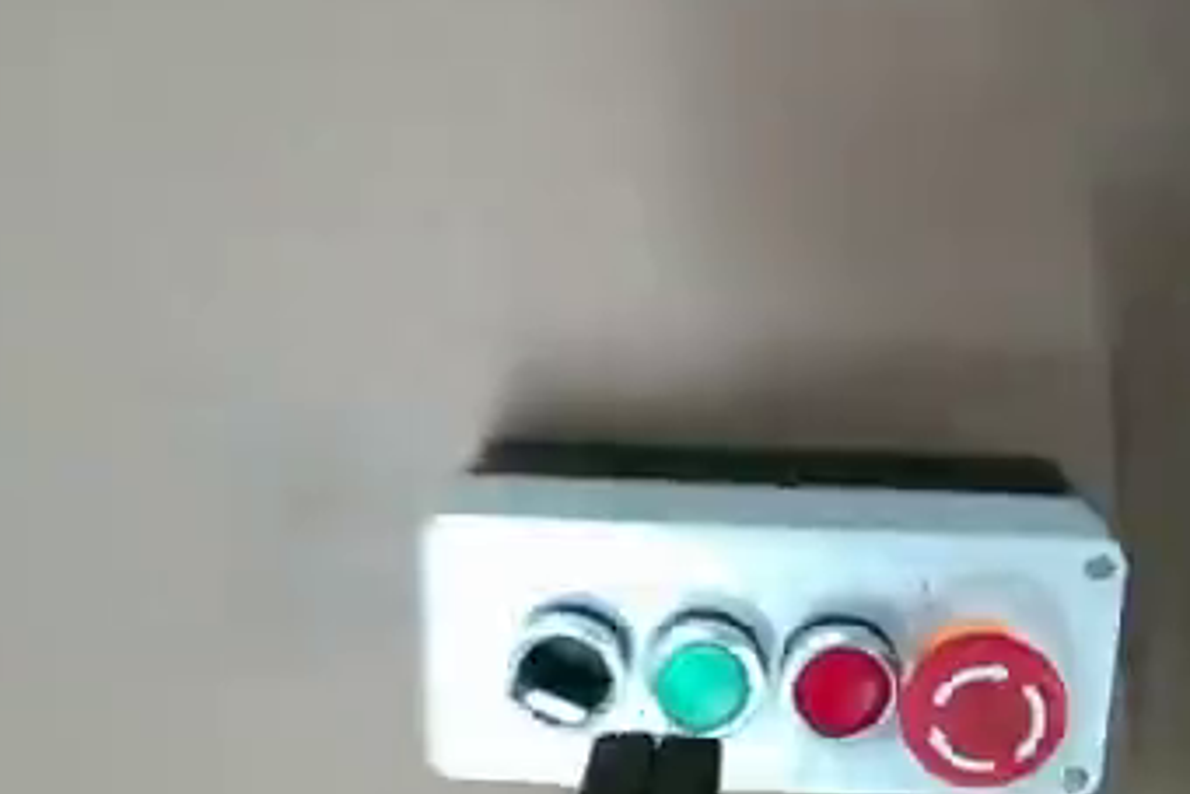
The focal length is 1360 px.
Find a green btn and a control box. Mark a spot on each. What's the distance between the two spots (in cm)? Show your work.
Green btn: pixel (701, 687), depth ~ 32.6 cm
Control box: pixel (488, 715), depth ~ 33.8 cm
Gap across the image ~ 5.4 cm
Depth gap = 33.8 - 32.6 = 1.2 cm
Total distance = sqrt(gap across the image**2 + depth gap**2) = sqrt(5.4**2 + 1.2**2) = 5.5 cm
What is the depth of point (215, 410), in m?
0.390
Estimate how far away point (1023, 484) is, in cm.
38.6
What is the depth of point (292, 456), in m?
0.393
